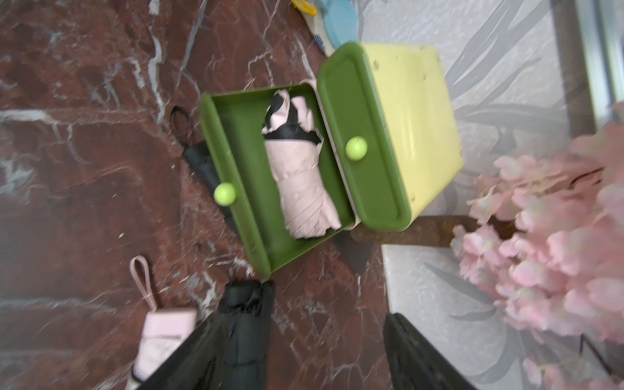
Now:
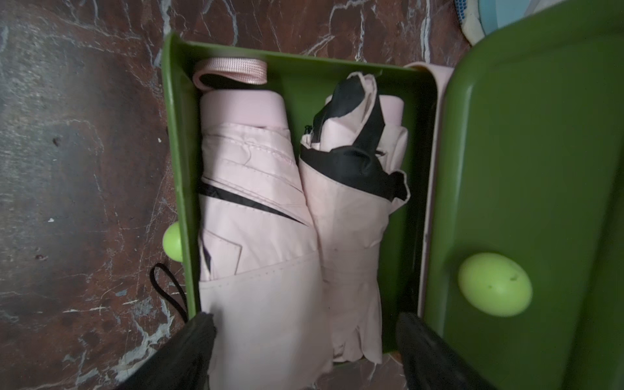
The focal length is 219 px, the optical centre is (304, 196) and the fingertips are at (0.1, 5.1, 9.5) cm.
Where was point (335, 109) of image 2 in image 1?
[273, 110]
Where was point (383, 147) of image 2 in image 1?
[301, 120]
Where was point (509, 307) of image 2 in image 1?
[361, 152]
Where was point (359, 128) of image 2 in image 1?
[289, 112]
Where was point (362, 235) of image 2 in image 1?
[307, 162]
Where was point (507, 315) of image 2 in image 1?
[362, 156]
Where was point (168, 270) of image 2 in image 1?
[201, 250]
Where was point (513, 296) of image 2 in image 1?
[360, 147]
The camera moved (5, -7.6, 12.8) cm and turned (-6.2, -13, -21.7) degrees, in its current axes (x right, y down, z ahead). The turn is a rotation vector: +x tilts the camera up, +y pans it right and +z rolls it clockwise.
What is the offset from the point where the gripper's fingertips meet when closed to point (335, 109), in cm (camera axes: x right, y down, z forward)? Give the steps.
Same point in image 1: (273, 110)
Lens distortion: small, but non-square pixels can throw off triangulation
Depth by eye ≈ 12.4 cm
Right of the camera ≈ 1.8 cm
Down from the camera ≈ -4.6 cm
From the fingertips = (right, down, depth) - fingertips = (1.8, -4.6, 12.4) - (0.1, 5.1, 9.5) = (1.7, -9.7, 2.9) cm
Between the fingers? no
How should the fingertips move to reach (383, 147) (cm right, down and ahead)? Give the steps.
Same point in image 1: (301, 120)
Lens distortion: small, but non-square pixels can throw off triangulation
Depth by eye ≈ 13.2 cm
Right of the camera ≈ 4.8 cm
Down from the camera ≈ -2.8 cm
From the fingertips = (right, down, depth) - fingertips = (4.8, -2.8, 13.2) - (0.1, 5.1, 9.5) = (4.7, -7.9, 3.7) cm
Between the fingers? no
